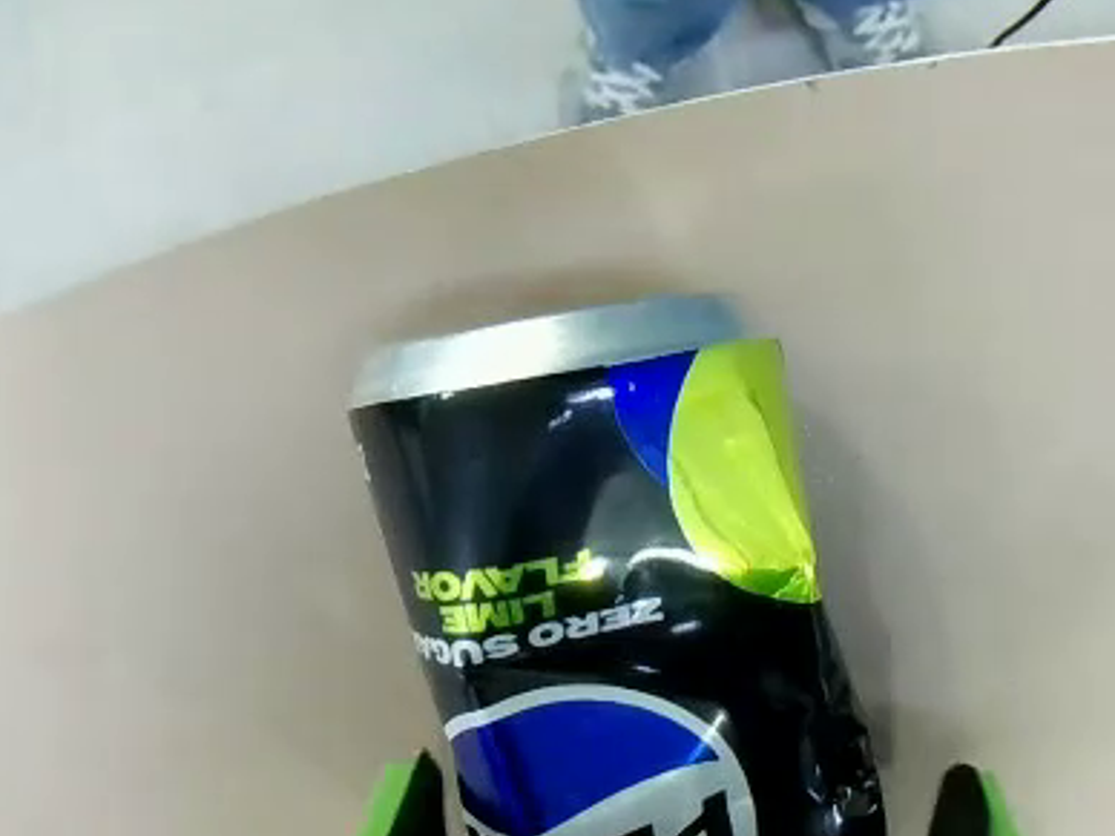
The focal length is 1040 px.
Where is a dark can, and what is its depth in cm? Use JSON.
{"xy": [587, 469], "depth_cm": 10.1}
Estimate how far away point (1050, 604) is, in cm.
15.7
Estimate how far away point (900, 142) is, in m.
0.142
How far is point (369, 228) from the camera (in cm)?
14.2
